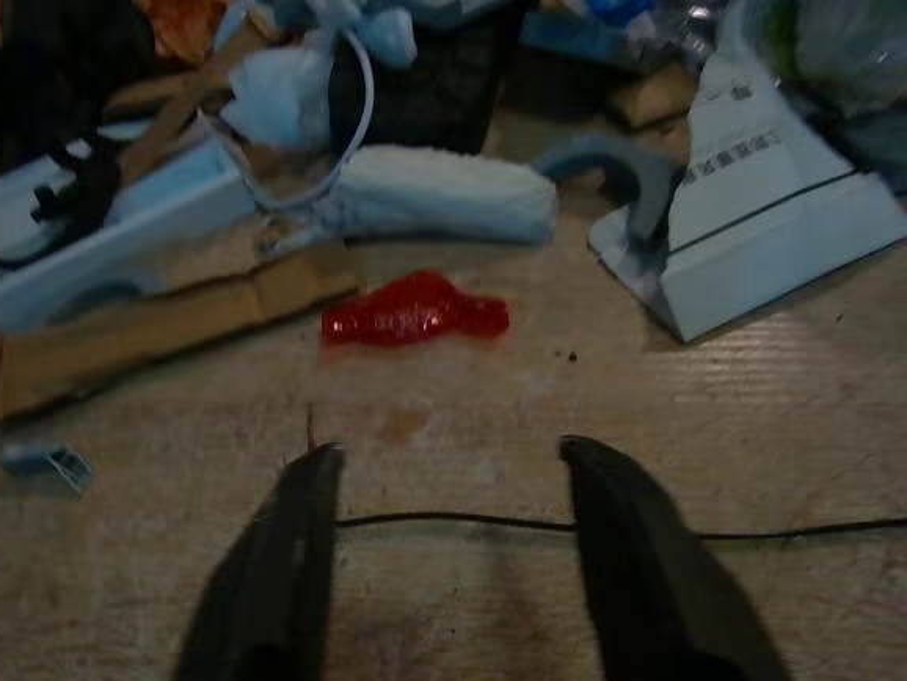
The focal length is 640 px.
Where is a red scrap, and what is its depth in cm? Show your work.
Position in the image: (415, 309)
Opposite edges: (322, 315), (505, 300)
Span in the image = √((505 - 322)² + (315 - 300)²) = 184 px
Real span ≈ 6.1 cm
Depth = focal length · real span / span in the image = 640 · 6.1 / 184 = 21.2 cm
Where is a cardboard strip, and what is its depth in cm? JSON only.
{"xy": [138, 331], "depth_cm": 22.2}
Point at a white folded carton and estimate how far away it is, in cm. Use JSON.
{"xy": [757, 218], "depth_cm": 18.2}
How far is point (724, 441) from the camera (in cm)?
16.3
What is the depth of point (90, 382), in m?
0.209
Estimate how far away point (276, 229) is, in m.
0.245
